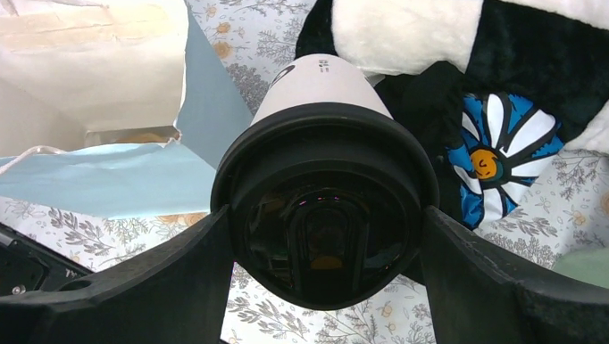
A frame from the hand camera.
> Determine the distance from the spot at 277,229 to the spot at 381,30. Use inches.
The estimated distance from the spot at 381,30 to the spot at 277,229 is 13.0 inches.
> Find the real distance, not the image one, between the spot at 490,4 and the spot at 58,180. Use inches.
A straight line from the spot at 490,4 to the spot at 58,180 would be 16.6 inches long.
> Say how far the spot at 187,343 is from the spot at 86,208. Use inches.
Taking depth into account, the spot at 187,343 and the spot at 86,208 are 16.0 inches apart.
